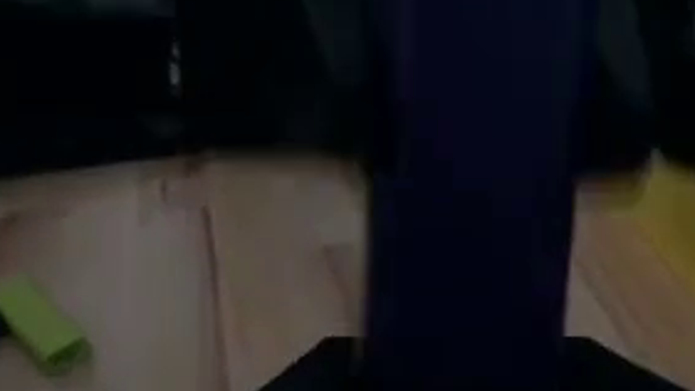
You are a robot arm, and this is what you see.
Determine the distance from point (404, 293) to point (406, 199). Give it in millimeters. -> 11 mm
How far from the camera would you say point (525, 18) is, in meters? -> 0.086 m
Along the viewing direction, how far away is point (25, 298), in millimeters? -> 445 mm
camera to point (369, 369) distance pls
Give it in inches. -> 3.8 in
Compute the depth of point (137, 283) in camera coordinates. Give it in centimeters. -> 47.4 cm
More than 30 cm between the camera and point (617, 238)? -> yes
